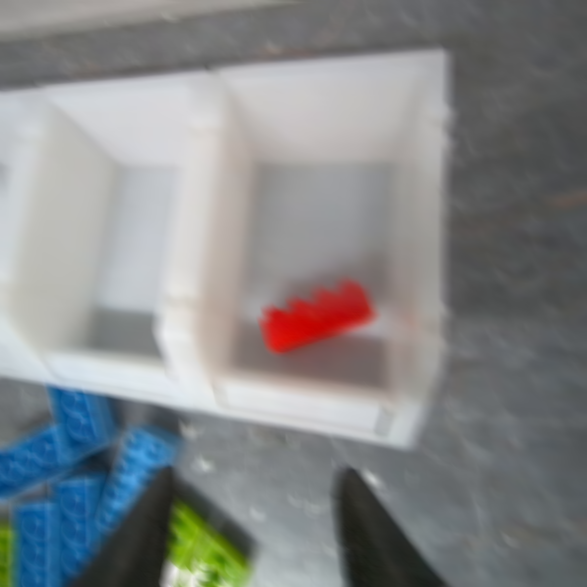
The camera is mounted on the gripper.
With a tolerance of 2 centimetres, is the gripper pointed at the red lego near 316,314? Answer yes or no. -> No.
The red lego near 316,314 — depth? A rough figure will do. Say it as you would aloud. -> Nineteen centimetres.
